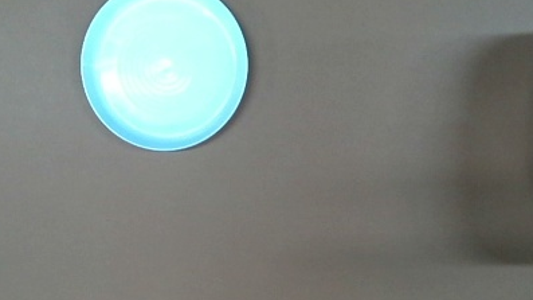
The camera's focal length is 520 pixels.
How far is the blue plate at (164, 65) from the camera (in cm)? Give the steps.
True size ≈ 18.7 cm
Edges: (104, 125), (225, 4)
Size in pixels = √((225 - 104)² + (125 - 4)²) = 171 px
Distance = focal length · true size / size in pixels = 520 · 18.7 / 171 = 56.9 cm
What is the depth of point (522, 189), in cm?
58.1
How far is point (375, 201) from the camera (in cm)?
59.2
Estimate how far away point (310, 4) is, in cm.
57.0
